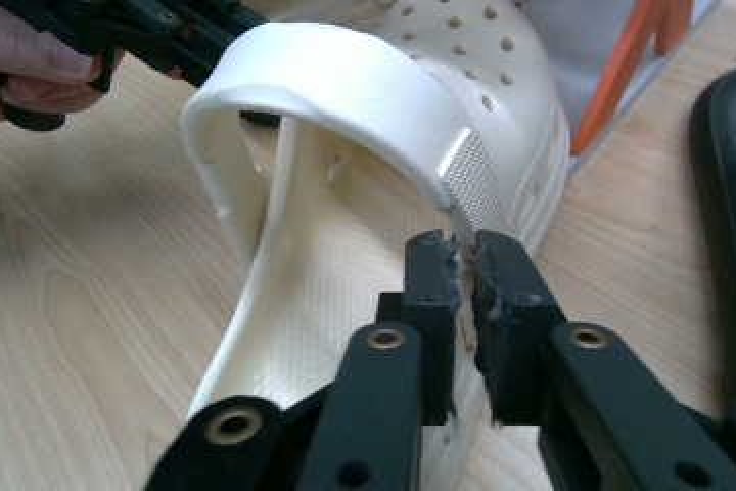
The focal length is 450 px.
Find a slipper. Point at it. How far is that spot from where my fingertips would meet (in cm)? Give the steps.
Where the fingertips would meet: at (459, 279), depth ≈ 11.2 cm
Slipper: at (424, 131), depth ≈ 10.4 cm
Forward = object depth - fingertip depth = 10.4 - 11.2 = -0.8 cm
Right of the fingertips ≈ -0.9 cm
Down from the fingertips ≈ -3.5 cm
Distance = √(forward² + right² + down²) = √((-0.8)² + (-0.9)² + (-3.5)²) = 3.7 cm
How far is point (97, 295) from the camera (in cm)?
23.2
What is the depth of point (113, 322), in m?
0.22
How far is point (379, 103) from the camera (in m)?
0.10
